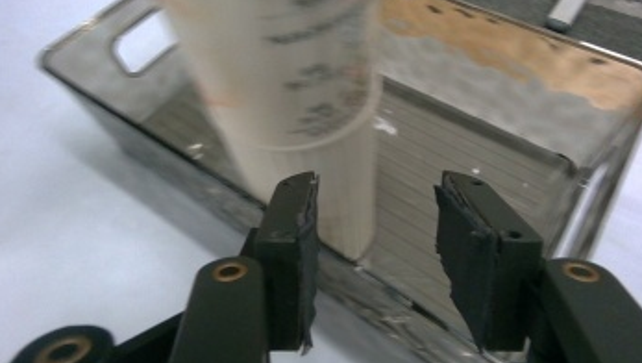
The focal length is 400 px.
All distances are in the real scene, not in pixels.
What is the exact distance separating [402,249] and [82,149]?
8.73 inches

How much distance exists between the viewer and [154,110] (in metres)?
0.283

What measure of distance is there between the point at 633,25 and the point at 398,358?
143.4 centimetres

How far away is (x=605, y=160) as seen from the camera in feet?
0.584

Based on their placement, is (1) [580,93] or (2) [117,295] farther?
(2) [117,295]

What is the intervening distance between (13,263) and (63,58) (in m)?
0.121

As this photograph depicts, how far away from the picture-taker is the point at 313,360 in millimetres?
194

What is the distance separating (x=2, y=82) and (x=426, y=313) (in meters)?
0.360

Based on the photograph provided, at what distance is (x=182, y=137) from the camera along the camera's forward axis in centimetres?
26.8

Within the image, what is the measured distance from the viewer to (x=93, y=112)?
8.59 inches

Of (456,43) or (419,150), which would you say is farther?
(419,150)

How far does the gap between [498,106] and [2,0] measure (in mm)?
436

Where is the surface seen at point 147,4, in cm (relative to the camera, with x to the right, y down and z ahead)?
(-10.4, -10.6, 24.6)

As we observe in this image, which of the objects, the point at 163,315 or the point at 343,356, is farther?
the point at 163,315

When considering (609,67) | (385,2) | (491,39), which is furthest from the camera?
(385,2)

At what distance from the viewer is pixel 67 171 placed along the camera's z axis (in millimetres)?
270

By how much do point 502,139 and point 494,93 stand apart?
30 mm

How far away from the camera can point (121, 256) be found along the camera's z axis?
234mm

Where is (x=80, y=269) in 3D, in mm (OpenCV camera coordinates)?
(-135, 49, 233)

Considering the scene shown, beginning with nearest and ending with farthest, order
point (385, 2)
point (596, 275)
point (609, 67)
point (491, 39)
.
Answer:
point (596, 275) → point (609, 67) → point (491, 39) → point (385, 2)

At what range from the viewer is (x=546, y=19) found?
1.171m

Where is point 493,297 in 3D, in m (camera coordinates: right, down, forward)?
(0.032, 0.021, 0.073)

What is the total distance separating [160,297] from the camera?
0.219m
